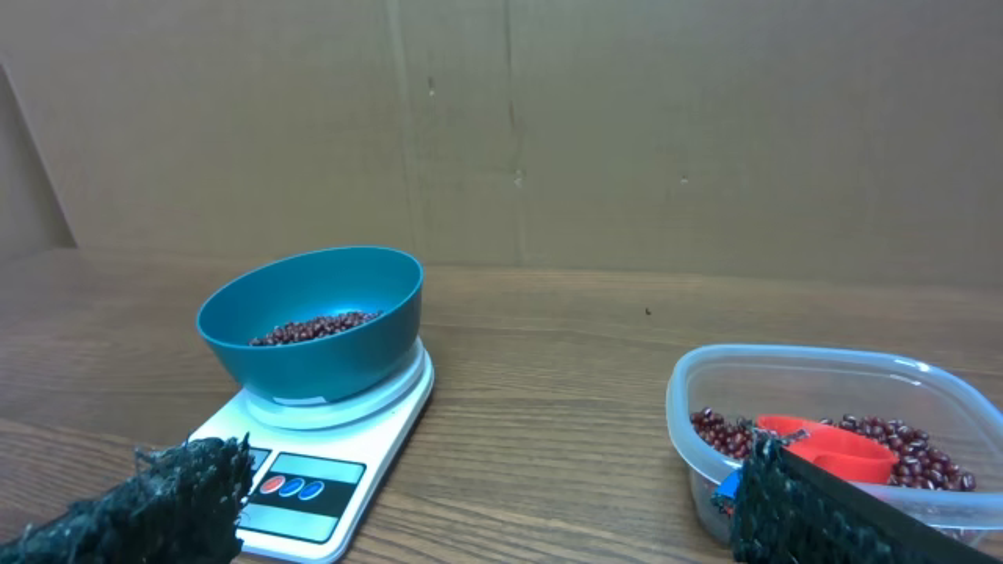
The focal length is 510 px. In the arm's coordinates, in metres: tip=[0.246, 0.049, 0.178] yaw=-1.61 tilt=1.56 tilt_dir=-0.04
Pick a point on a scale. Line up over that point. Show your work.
Scale: at (325, 445)
Going straight down, the gripper lands: below the image
Gap right in the image ≈ -0.131 m
Gap up in the image ≈ 0.193 m
Image right, in the arm's axes = (cos(yaw), sin(yaw)) = (cos(-1.61), sin(-1.61)) = (-0.039, -0.999)
Image up, in the arm's axes = (-sin(yaw), cos(yaw)) = (0.999, -0.039)
Move = gap right · image right + gap up · image up = -0.131 · (-0.039, -0.999) + 0.193 · (0.999, -0.039) = (0.198, 0.123) m
Target = tip + move = (0.246, 0.049) + (0.198, 0.123) = (0.444, 0.172) m
Distance to move = √(0.198² + 0.123²) = 0.233 m
Lined up before moving (within 0.02 m)? 0.233 ≥ 0.02, so no
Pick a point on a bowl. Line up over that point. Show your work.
Bowl: at (350, 279)
Going straight down, the gripper lands: below the image
Gap right in the image ≈ -0.145 m
Gap up in the image ≈ 0.347 m
Image right, in the arm's axes = (cos(yaw), sin(yaw)) = (cos(-1.61), sin(-1.61)) = (-0.039, -0.999)
Image up, in the arm's axes = (-sin(yaw), cos(yaw)) = (0.999, -0.039)
Move = gap right · image right + gap up · image up = -0.145 · (-0.039, -0.999) + 0.347 · (0.999, -0.039) = (0.352, 0.131) m
Target = tip + move = (0.246, 0.049) + (0.352, 0.131) = (0.598, 0.180) m
Distance to move = √(0.352² + 0.131²) = 0.376 m
Lined up before moving (within 0.02 m)? 0.376 ≥ 0.02, so no
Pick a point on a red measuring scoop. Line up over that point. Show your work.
Red measuring scoop: at (848, 455)
Going straight down, the gripper lands: below the image
Gap right in the image ≈ 0.177 m
Gap up in the image ≈ 0.134 m
Image right, in the arm's axes = (cos(yaw), sin(yaw)) = (cos(-1.61), sin(-1.61)) = (-0.039, -0.999)
Image up, in the arm's axes = (-sin(yaw), cos(yaw)) = (0.999, -0.039)
Move = gap right · image right + gap up · image up = 0.177 · (-0.039, -0.999) + 0.134 · (0.999, -0.039) = (0.127, -0.182) m
Target = tip + move = (0.246, 0.049) + (0.127, -0.182) = (0.373, -0.133) m
Distance to move = √(0.127² + (-0.182)²) = 0.222 m
Lined up before moving (within 0.02 m)? 0.222 ≥ 0.02, so no
